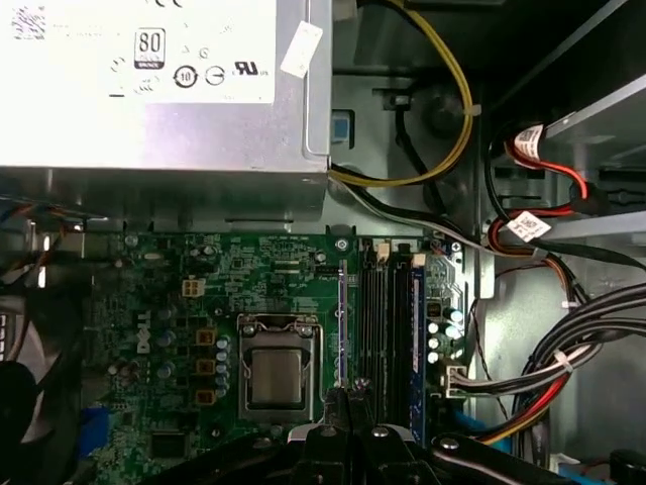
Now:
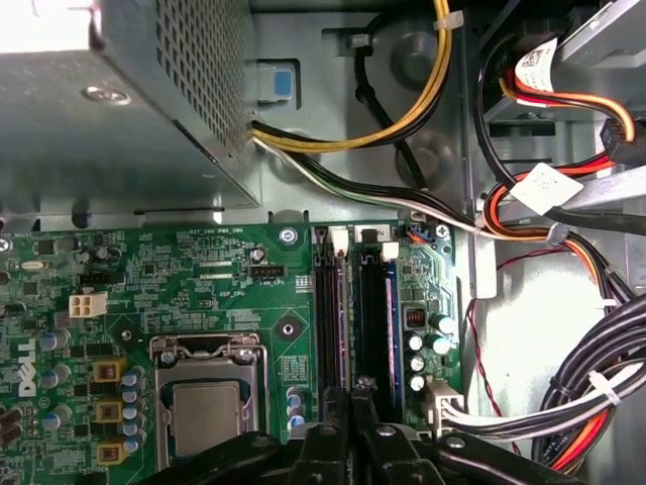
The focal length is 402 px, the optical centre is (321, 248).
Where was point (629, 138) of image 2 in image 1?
[583, 197]
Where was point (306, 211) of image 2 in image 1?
[354, 226]
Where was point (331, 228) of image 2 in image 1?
[374, 241]
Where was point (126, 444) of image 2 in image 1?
[217, 391]
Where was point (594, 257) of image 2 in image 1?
[564, 272]
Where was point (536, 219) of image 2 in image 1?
[524, 244]
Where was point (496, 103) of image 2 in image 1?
[500, 154]
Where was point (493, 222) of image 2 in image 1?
[493, 243]
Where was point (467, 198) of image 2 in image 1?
[476, 222]
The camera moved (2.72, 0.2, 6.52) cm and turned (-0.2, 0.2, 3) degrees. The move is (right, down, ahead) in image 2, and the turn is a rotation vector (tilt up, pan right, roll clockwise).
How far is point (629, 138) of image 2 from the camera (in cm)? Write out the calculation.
In image 1: (583, 197)
Lens distortion: small
Corrected for the turn = (583, 197) rotated by (0.2, -0.2, -3) degrees = (578, 182)
Parallax in x = 578 - 629 = -51 px
Pixels from centre = 578 - 321 = 257 px
Depth = (focal length * move right - pixels from centre * move ahead) / parallax = (402 * 2.72 - 257 * 6.52) / (-51) = (1093.44 - 1675.64) / (-51) = -582.2 / (-51) = 11.4 cm
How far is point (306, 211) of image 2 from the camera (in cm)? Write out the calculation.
In image 1: (354, 226)
Lens distortion: small
Corrected for the turn = (354, 226) rotated by (0.2, -0.2, -3) degrees = (351, 223)
Parallax in x = 351 - 306 = 45 px
Pixels from centre = 351 - 321 = 30 px
Depth = (focal length * move right - pixels from centre * move ahead) / parallax = (402 * 2.72 - 30 * 6.52) / 45 = (1093.44 - 195.6) / 45 = 897.84 / 45 = 20.0 cm
